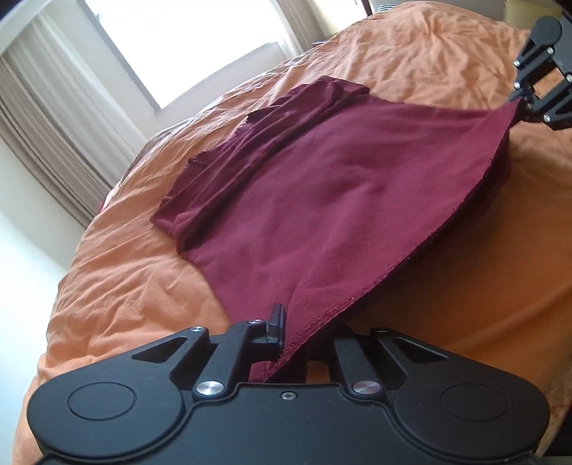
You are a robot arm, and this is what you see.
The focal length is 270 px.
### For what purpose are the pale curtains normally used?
Blocking light and providing privacy

### camera to the orange bedspread at pixel 125,279 distance pls
375 millimetres.

### Estimate depth: the maroon garment at pixel 321,186.
310 millimetres.

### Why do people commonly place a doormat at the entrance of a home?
It allows people to wipe dirt and moisture from their shoes before entering.

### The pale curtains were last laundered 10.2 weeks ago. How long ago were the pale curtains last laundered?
10.2 weeks ago

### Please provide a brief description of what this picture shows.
A maroon cloth item is held up by black robotic grippers above a surface covered in orange fabric.

